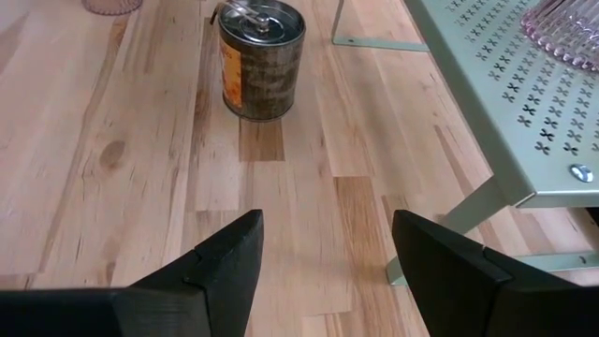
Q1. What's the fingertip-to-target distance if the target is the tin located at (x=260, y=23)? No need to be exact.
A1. It's 21 cm.

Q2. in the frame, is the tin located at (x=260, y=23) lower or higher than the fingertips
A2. In the frame, the tin located at (x=260, y=23) appears higher than the fingertips.

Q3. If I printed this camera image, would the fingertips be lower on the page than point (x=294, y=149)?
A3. Yes.

